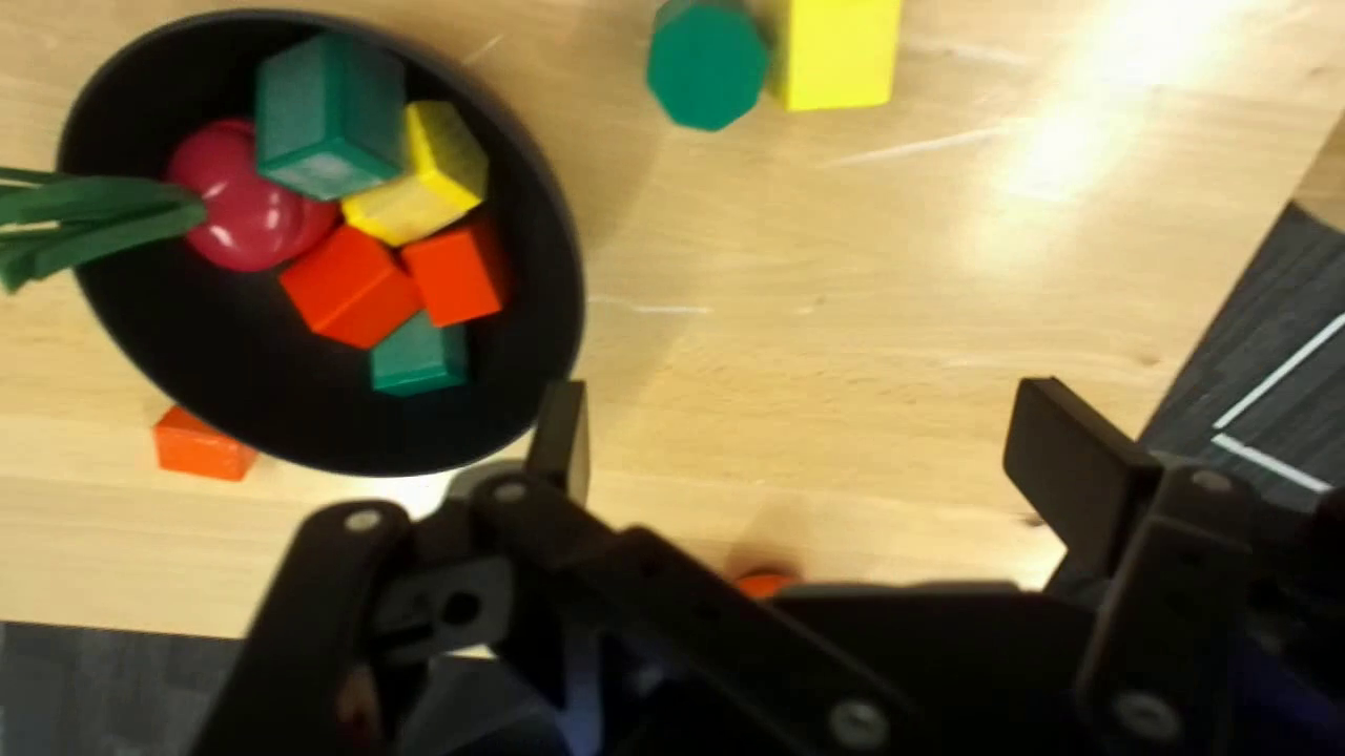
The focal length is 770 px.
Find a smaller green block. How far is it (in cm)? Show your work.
Location: (417, 358)
Edge pixels: (370, 363), (462, 343)
Apparent size = √((462 − 370)² + (363 − 343)²) = 94 px
Actual size ≈ 3.7 cm
Distance = focal length × actual size / apparent size = 770 × 3.7 / 94 = 30.3 cm
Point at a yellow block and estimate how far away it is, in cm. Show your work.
Location: (420, 180)
Edge pixels: (385, 241), (464, 124)
Apparent size = √((464 − 385)² + (241 − 124)²) = 141 px
Actual size ≈ 5.2 cm
Distance = focal length × actual size / apparent size = 770 × 5.2 / 141 = 28.4 cm
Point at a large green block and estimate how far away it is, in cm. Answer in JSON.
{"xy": [332, 121], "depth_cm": 23.6}
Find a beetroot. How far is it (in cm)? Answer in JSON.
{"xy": [235, 206], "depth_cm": 25.3}
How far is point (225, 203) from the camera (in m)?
0.252
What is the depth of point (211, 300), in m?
0.299
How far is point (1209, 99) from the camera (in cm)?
28.4
